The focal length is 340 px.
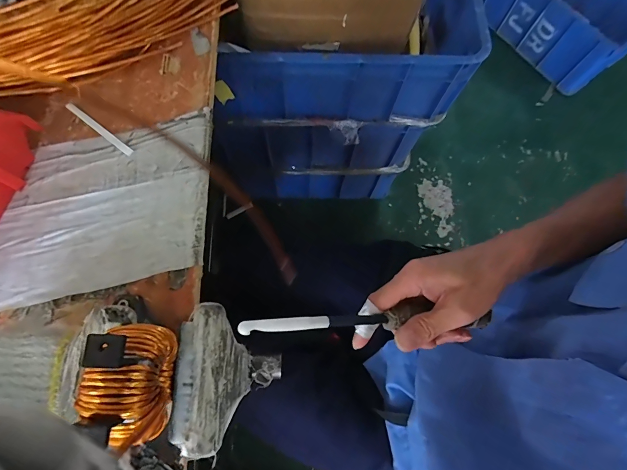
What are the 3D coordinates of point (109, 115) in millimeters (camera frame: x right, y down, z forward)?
(-275, -161, 459)

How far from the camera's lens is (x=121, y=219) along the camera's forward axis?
0.42 meters

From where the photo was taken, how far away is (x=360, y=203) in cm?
133.7

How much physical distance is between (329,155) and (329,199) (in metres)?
0.35

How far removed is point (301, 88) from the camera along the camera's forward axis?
2.348 ft

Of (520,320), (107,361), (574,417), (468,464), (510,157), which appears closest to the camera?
(107,361)

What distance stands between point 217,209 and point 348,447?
1002mm

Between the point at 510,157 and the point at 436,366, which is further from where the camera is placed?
the point at 510,157

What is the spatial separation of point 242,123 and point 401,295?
0.64 meters

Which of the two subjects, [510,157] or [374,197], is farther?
[510,157]

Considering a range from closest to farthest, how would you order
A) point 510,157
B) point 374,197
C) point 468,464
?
point 468,464, point 374,197, point 510,157

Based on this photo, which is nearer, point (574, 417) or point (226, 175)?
point (574, 417)

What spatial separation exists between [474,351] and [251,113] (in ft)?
2.16

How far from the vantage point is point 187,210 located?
1.394 ft

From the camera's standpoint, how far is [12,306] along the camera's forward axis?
38.6 centimetres

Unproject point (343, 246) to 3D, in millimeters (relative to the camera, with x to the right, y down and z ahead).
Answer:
(125, 49, 1431)

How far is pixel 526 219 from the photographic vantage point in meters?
1.39

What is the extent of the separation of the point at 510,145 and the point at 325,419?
1.62m

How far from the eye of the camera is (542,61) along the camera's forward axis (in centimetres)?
190.8

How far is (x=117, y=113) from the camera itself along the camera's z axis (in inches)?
18.13

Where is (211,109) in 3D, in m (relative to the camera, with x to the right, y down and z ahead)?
(-0.142, -0.175, 0.473)

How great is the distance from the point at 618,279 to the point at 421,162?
125.3 centimetres

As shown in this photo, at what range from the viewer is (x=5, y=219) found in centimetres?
41.6
